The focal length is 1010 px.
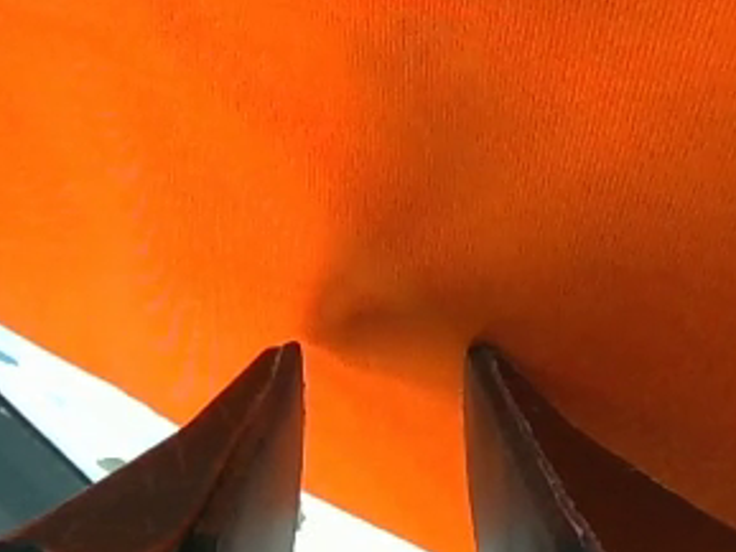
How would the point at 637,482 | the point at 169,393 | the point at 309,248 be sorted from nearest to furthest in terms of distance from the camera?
1. the point at 637,482
2. the point at 309,248
3. the point at 169,393

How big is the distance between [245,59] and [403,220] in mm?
29

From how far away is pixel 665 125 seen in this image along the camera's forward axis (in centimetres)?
9.8

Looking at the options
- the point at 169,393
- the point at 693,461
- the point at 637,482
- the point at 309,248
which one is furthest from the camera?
the point at 169,393

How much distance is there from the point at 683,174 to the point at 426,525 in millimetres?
94

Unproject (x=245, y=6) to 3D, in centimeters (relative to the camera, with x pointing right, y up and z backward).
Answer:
(-1.5, 3.2, -12.0)

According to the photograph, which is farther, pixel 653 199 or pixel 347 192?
pixel 347 192

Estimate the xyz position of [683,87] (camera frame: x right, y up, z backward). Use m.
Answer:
(0.030, 0.018, -0.094)

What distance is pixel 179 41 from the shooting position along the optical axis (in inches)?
5.16

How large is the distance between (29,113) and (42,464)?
173 mm

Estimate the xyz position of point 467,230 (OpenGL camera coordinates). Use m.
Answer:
(0.012, 0.006, -0.124)

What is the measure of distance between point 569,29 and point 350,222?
1.89 inches

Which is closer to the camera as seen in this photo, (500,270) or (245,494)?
(245,494)

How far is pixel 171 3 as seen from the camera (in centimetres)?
12.7

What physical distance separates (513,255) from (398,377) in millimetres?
38

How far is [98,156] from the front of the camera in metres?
0.158

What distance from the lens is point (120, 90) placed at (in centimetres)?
14.4

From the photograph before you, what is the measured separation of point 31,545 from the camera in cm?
7.7

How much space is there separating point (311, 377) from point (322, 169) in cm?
4.5

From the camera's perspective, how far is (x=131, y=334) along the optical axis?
0.614ft

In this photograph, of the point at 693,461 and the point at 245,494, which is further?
the point at 693,461

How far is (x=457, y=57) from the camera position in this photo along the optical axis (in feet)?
0.350

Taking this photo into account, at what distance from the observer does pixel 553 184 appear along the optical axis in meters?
0.111
